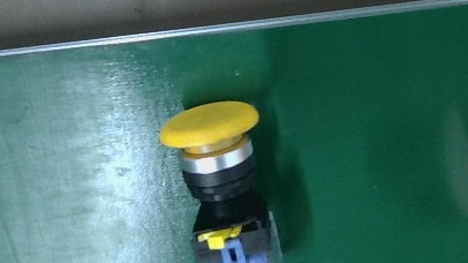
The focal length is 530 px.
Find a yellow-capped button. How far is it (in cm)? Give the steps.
Pixel: (209, 128)
Edge pixels: (160, 140), (259, 115)
Size in pixels = √((259 − 160)² + (140 − 115)²) = 102 px
True size ≈ 3.9 cm
Distance from the camera = focal length × true size / size in pixels = 530 × 3.9 / 102 = 20.3 cm
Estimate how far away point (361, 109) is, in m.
0.221
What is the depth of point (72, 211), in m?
0.234
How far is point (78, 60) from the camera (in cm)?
22.1
